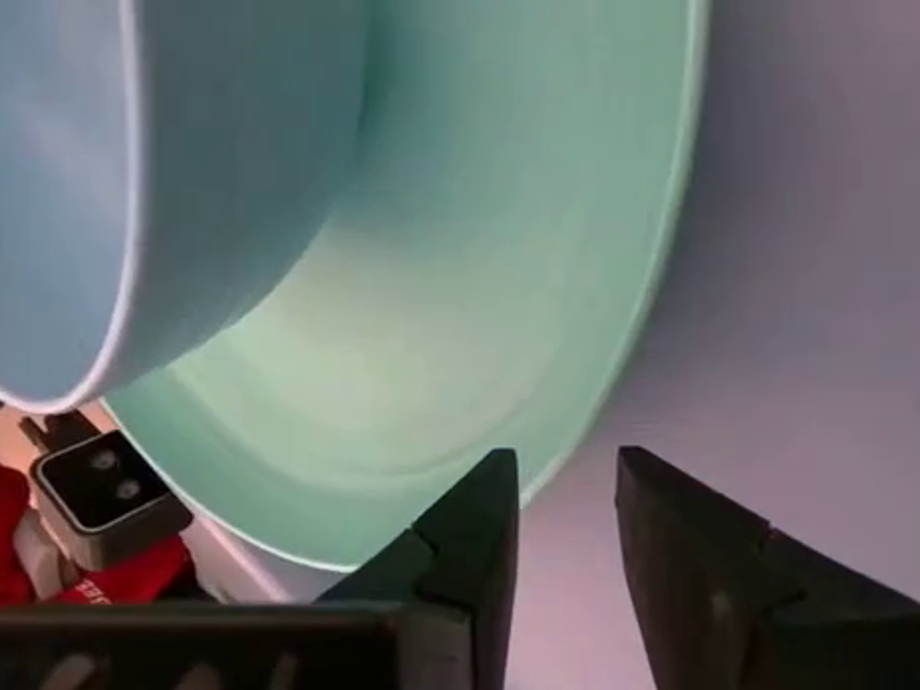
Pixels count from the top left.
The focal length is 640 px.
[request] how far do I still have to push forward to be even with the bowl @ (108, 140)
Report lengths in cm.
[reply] about 7.9 cm
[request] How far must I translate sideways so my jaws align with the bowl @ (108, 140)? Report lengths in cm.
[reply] left: 11.3 cm
